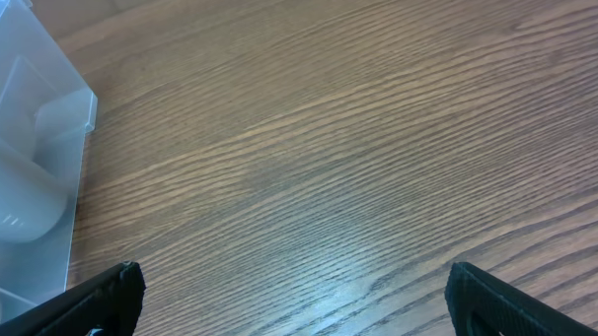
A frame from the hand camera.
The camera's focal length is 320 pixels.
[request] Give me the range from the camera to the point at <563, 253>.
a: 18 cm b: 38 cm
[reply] a
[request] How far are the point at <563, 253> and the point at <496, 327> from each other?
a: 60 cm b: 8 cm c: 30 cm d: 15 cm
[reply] d
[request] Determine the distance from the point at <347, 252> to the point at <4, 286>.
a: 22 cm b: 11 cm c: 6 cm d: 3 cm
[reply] a
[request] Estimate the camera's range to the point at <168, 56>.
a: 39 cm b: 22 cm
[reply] a
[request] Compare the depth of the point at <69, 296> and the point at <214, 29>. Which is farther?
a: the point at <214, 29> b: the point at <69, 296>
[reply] a
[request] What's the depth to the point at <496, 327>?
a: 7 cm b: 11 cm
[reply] a
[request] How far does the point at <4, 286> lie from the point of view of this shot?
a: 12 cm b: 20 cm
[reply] b
